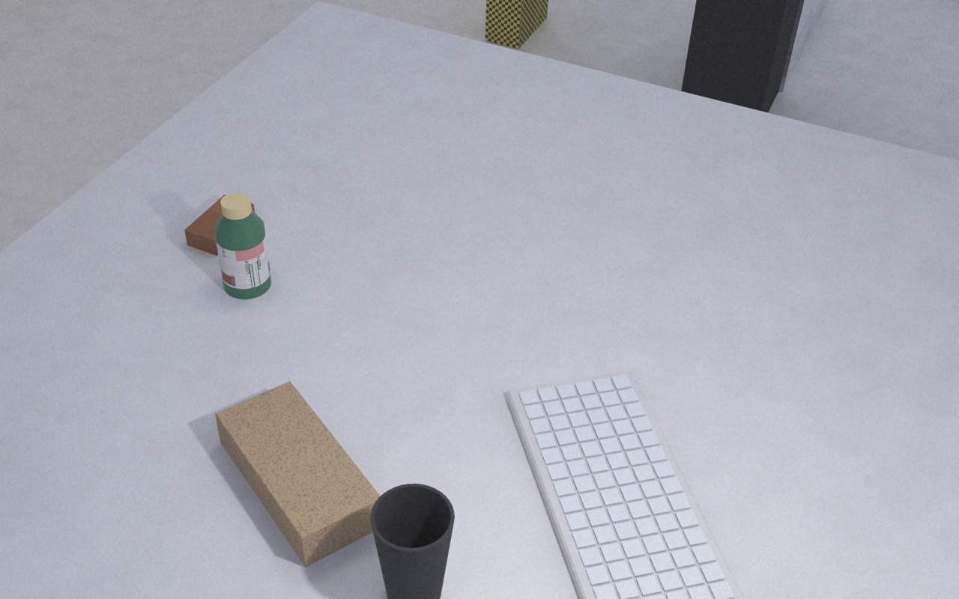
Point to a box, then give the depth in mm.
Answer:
(298, 472), 976 mm

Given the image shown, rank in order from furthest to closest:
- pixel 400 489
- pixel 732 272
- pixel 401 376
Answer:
1. pixel 732 272
2. pixel 401 376
3. pixel 400 489

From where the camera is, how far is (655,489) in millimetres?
1004

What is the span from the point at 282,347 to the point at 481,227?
0.954ft

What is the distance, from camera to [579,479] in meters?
1.010

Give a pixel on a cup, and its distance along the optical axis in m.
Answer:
(413, 528), 0.920 m

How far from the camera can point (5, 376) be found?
1.110 metres

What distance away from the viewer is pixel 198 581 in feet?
3.079

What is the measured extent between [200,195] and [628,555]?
27.39 inches

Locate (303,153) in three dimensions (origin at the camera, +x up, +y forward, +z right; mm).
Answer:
(184, 1416, -222)

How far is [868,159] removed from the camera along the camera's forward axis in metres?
1.441

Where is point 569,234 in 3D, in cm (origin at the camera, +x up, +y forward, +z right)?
(7.5, 130.6, 10.5)

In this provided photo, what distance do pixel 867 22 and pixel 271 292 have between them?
2.426 meters

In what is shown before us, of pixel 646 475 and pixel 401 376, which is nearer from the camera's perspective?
pixel 646 475

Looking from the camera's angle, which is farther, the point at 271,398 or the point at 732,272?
the point at 732,272

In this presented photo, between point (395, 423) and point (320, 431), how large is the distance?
9.1 cm

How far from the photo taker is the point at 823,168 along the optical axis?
1422mm

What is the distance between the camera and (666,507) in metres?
0.989

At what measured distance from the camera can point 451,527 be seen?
86.4 centimetres
